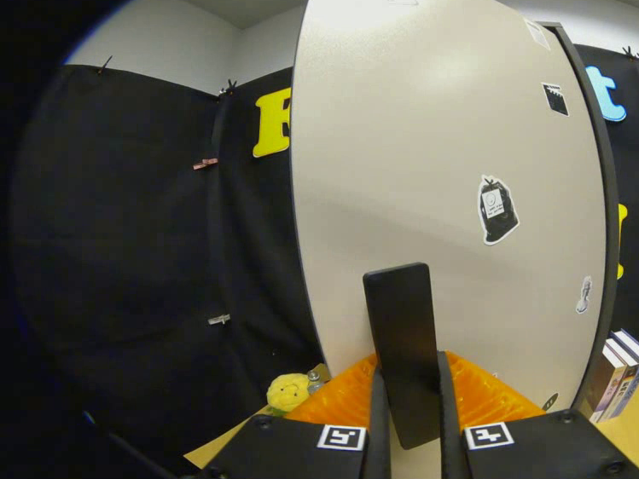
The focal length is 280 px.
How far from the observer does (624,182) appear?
16.09 inches

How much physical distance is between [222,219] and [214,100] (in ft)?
1.968

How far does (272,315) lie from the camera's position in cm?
97.5

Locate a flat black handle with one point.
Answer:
(399, 311)

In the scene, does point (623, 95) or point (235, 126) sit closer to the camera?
point (623, 95)

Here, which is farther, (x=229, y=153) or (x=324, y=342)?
(x=229, y=153)

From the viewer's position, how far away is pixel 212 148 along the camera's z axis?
1.035m

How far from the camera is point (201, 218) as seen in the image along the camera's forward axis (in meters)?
0.977

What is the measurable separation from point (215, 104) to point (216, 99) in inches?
1.23

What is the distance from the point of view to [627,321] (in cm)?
41.8

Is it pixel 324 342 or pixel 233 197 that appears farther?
pixel 233 197

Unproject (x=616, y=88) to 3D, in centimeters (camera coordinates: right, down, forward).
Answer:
(85.1, -58.6, 35.6)

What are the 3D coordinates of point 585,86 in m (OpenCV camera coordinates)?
(0.269, -0.207, 0.155)

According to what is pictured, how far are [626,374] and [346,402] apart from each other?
51.3cm

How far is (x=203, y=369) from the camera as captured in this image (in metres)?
0.850

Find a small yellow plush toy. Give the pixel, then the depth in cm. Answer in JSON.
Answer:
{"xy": [287, 392], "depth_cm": 63.1}

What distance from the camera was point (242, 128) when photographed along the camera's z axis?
98.2 cm

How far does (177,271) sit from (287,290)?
1.313ft

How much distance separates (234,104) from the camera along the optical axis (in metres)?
1.009
